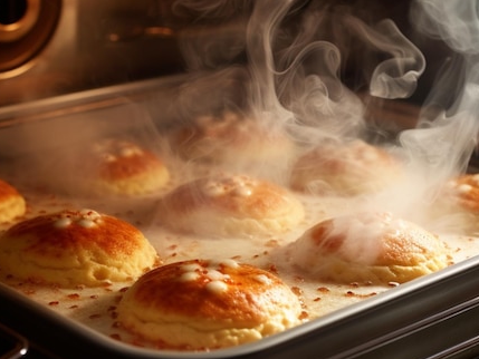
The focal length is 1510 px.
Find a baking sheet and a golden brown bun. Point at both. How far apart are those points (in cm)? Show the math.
Baking sheet: at (176, 249), depth ≈ 88.0 cm
Golden brown bun: at (207, 304), depth ≈ 75.4 cm
Gap across the image ≈ 3.1 cm
Depth gap = 88.0 - 75.4 = 12.6 cm
Total distance = √(gap across the image² + depth gap²) = √(3.1² + 12.6²) = 13.0 cm
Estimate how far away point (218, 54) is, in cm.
111.6
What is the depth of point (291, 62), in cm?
108.4
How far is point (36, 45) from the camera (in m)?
1.006
